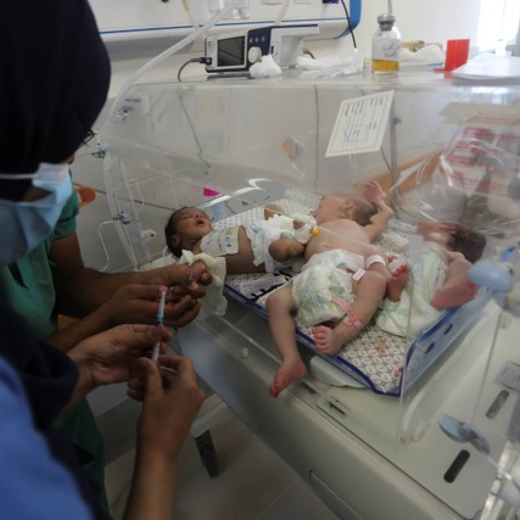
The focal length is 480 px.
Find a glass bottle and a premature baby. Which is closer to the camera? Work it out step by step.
Glass bottle: at (386, 48), depth ≈ 69.7 cm
Premature baby: at (240, 240), depth ≈ 105.8 cm
Depths: 69.7 < 105.8
Answer: glass bottle
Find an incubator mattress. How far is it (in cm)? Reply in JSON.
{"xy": [368, 345], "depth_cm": 77.8}
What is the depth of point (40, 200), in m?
0.479
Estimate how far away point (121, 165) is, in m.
1.088
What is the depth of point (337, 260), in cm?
91.0
